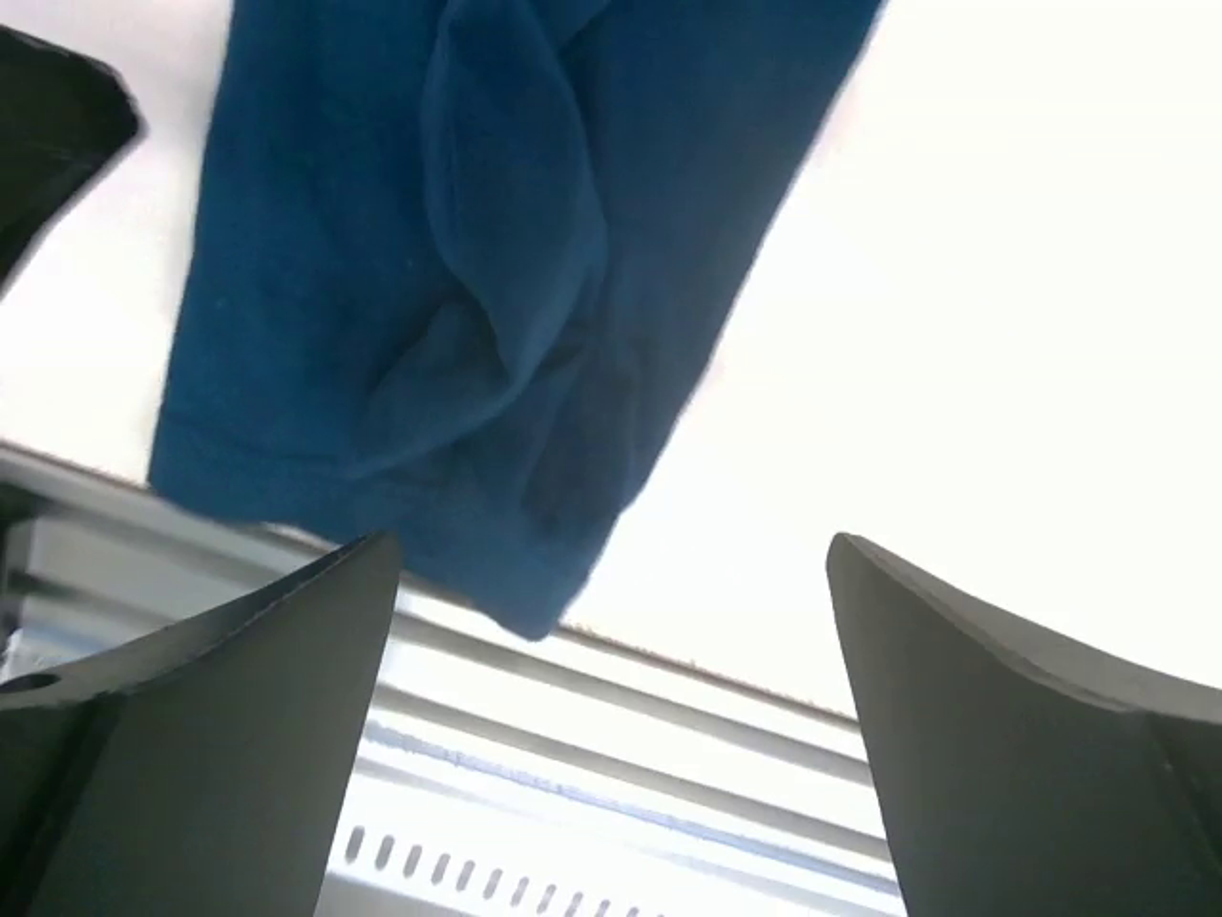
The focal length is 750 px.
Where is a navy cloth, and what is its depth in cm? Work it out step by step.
Pixel: (482, 220)
Endpoints: (211, 133), (720, 325)
Size in pixels = √((720 − 211)² + (325 − 133)²) = 544 px
Actual size ≈ 15.1 cm
Distance from the camera = focal length × actual size / size in pixels = 750 × 15.1 / 544 = 20.8 cm
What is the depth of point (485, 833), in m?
0.274
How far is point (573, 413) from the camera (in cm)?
22.3
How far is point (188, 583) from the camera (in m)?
0.242
